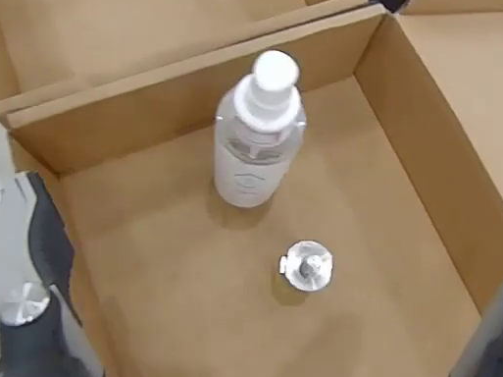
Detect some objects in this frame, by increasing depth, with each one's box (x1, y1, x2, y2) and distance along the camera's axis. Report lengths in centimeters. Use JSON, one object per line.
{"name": "clear plastic bottle", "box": [215, 50, 306, 208], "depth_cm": 18.6}
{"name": "small silver metal part", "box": [278, 240, 333, 293], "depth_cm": 23.5}

